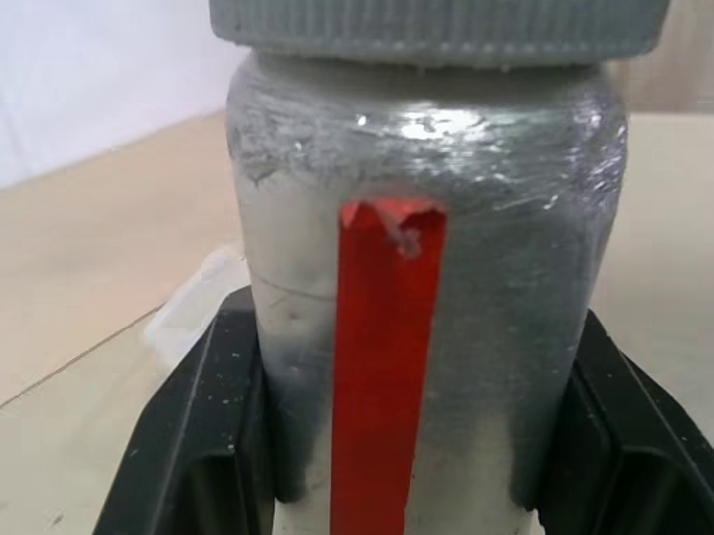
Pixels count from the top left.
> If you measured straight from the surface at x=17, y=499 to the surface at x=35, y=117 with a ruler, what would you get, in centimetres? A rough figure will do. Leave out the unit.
54
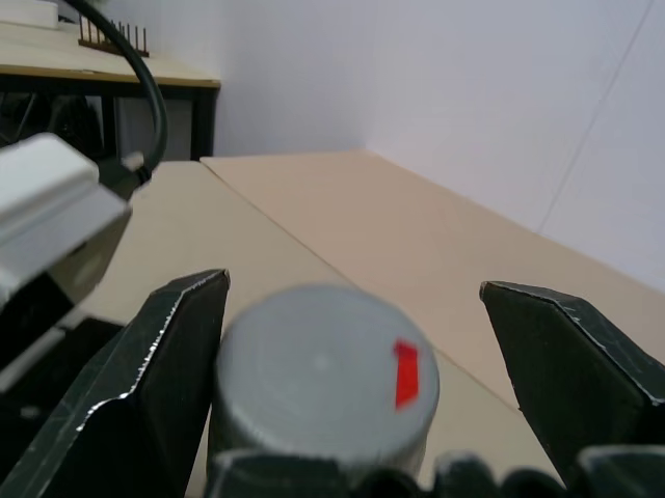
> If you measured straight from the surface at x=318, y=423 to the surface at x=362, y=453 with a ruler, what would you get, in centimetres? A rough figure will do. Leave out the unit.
1
